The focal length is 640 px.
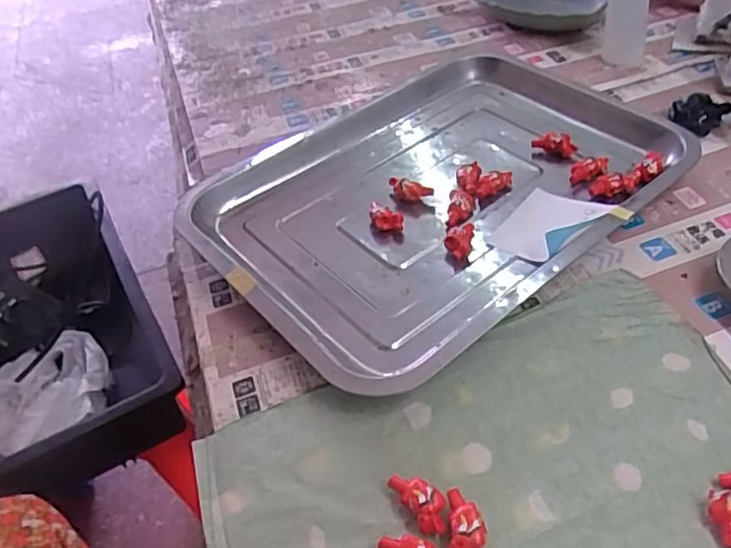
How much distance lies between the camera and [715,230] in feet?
1.438

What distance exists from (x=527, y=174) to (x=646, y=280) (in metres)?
0.141

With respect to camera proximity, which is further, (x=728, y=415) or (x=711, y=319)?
(x=711, y=319)

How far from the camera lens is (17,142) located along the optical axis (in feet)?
7.542

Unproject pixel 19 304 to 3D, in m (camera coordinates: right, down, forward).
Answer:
(-0.413, 0.037, 0.809)

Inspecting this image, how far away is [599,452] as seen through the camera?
0.335m

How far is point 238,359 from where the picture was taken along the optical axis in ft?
1.371

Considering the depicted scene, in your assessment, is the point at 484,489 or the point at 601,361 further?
the point at 601,361

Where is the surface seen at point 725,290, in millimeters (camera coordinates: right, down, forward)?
(234, 10, 398)

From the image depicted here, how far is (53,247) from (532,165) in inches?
27.13

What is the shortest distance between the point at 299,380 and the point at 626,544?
20.5 cm

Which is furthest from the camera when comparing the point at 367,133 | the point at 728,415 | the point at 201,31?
the point at 201,31

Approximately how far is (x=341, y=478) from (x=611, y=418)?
15.3cm

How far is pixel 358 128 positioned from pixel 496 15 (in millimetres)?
280

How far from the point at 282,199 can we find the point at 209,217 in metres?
0.060

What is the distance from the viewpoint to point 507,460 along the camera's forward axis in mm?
342

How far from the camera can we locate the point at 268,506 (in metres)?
0.341

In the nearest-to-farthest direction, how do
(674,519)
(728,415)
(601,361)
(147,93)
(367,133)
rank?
(674,519) → (728,415) → (601,361) → (367,133) → (147,93)

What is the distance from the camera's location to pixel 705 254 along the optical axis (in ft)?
1.391

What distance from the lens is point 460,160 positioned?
0.536m

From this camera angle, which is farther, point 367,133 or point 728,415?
point 367,133

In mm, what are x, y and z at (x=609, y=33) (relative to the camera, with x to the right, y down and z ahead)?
(239, -236, 612)

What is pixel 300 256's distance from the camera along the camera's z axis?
474 mm
